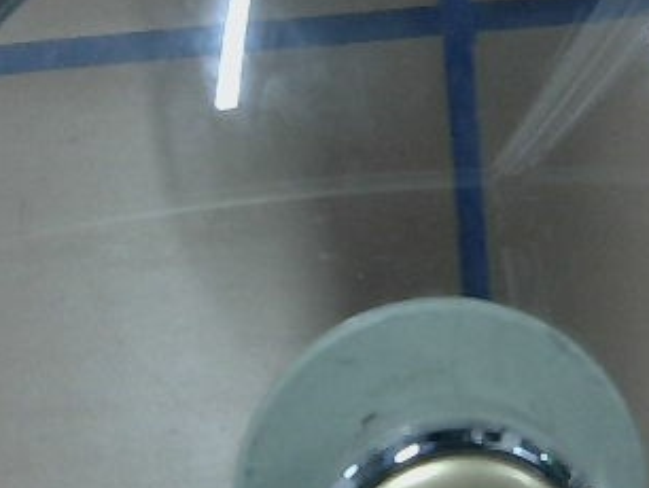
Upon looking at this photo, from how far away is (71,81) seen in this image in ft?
1.10

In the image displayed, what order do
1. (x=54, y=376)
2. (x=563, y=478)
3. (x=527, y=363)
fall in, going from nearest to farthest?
1. (x=563, y=478)
2. (x=527, y=363)
3. (x=54, y=376)

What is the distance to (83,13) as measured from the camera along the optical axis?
33.1 cm

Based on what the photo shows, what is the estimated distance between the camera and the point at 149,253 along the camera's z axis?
34.7 centimetres

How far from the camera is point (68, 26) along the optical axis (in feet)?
1.09

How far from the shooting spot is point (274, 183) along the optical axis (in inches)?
13.41

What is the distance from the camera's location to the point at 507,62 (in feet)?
1.08

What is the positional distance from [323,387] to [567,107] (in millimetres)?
193

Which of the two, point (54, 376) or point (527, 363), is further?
point (54, 376)

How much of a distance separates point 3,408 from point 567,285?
20.5 cm

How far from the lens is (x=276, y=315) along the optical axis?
0.35 m

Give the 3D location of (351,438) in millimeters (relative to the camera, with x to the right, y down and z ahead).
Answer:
(5, 33, 168)

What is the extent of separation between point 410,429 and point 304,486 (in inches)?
0.96

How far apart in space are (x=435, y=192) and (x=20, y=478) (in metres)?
0.18

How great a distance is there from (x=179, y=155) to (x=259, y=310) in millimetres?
61

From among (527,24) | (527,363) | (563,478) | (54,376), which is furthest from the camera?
(54,376)

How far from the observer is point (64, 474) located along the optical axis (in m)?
0.36

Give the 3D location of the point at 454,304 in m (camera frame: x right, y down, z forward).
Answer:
(0.023, 0.011, 0.174)

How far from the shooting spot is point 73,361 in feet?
1.17

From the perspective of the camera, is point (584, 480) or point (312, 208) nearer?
point (584, 480)

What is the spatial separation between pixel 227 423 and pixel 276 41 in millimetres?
137

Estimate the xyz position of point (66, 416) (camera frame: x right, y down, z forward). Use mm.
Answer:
(-92, 62, 358)

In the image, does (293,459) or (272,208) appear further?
(272,208)
